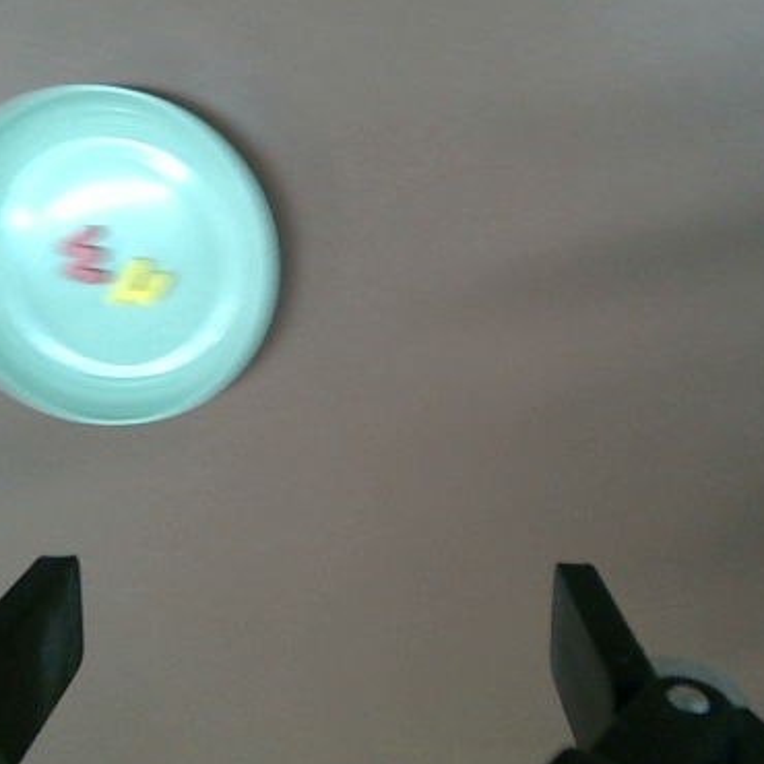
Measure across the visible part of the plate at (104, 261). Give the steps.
Real span ≈ 20.0 cm
Opposite edges: (101, 85), (101, 424)
Span in pixels = 424 - 85 = 339 px
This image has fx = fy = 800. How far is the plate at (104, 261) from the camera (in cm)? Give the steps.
Distance from the camera = focal length × real span / span in pixels = 800 × 20.0 / 339 = 47.2 cm
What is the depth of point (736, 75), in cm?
45.6
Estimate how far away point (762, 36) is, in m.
0.451
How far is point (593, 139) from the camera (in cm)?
46.6
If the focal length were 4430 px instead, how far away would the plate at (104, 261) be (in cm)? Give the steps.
Distance from the camera = focal length × real span / span in pixels = 4430 × 20.0 / 339 = 261.4 cm
